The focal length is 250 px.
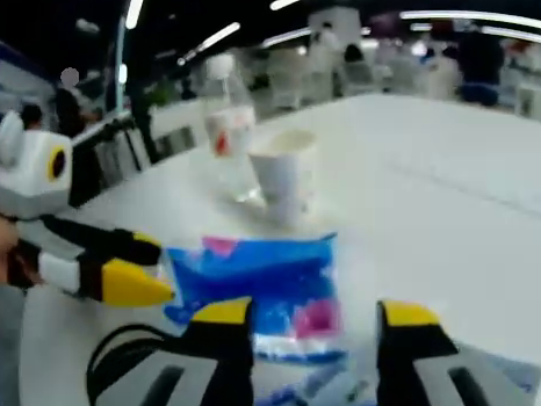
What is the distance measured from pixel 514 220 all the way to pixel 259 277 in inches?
9.89

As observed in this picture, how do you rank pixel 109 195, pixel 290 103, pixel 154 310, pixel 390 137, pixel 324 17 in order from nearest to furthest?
pixel 154 310 < pixel 390 137 < pixel 109 195 < pixel 290 103 < pixel 324 17

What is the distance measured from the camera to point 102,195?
0.480m

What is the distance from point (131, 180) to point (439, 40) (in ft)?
10.745

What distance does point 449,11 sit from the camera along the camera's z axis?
7.471ft

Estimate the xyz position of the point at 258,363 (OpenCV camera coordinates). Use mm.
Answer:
(-11, 99, 129)

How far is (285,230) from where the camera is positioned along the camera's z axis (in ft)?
0.792

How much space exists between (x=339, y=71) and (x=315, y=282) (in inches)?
122.49

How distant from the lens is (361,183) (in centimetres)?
28.7

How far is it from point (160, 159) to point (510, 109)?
289.4cm

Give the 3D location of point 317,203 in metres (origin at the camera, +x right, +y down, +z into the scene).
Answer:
(0.052, 0.001, 0.270)

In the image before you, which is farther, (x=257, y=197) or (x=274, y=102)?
(x=274, y=102)

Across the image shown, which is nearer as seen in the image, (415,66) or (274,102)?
(415,66)

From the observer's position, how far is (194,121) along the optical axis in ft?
6.153

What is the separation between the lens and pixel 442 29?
6.007ft

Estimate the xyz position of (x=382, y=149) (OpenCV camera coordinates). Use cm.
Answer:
(18.3, -8.9, 36.9)

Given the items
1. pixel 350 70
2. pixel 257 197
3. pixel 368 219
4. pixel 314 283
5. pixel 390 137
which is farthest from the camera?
pixel 350 70

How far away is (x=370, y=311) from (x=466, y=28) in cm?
327.0

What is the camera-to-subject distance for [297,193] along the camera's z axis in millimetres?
216

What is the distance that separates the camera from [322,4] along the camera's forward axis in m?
3.285

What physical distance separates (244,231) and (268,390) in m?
0.163

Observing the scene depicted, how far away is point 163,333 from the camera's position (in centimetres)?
14.0
